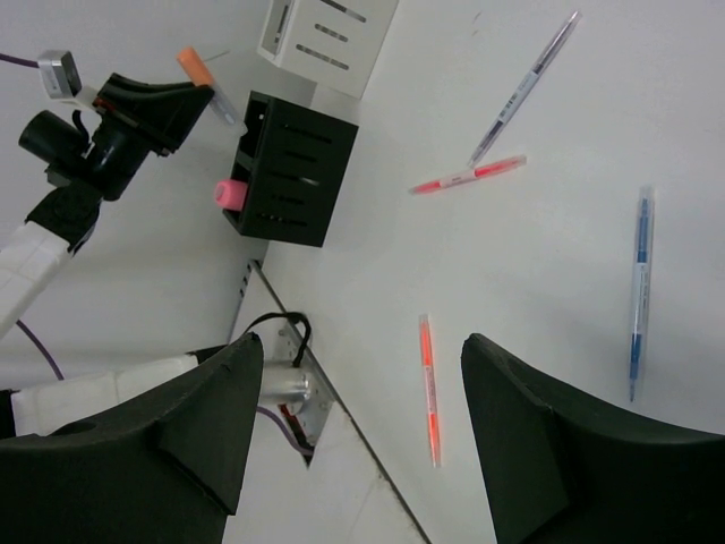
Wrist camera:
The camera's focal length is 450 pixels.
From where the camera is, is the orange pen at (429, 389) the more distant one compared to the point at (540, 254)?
Yes

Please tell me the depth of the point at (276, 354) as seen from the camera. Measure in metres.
Roughly 0.761 metres

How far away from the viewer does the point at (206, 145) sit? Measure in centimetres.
Roughly 80.7 centimetres

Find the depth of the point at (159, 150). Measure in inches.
Roughly 21.5 inches

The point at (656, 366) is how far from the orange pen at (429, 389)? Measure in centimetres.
Roughly 21.6 centimetres

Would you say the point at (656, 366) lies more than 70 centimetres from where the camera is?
No

